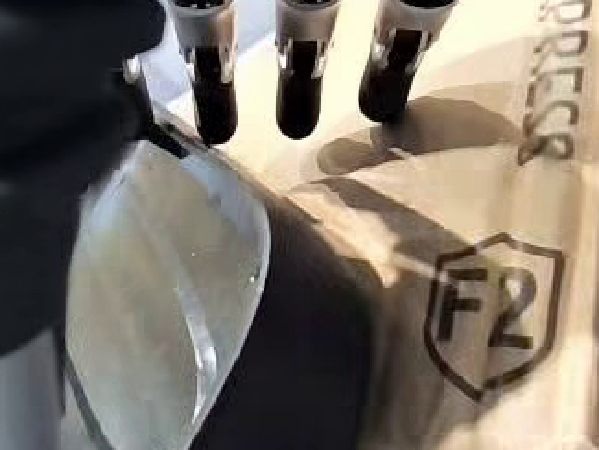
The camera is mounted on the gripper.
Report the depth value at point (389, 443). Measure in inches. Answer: Point (389, 443) sits about 4.9in away.
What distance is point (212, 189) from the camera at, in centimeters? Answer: Looks like 14.3cm.
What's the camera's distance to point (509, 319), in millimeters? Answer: That's 117mm.
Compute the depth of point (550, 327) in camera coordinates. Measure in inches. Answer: The camera is 4.3in from point (550, 327).
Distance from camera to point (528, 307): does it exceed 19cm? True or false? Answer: False.
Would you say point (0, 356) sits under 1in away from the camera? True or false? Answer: False.
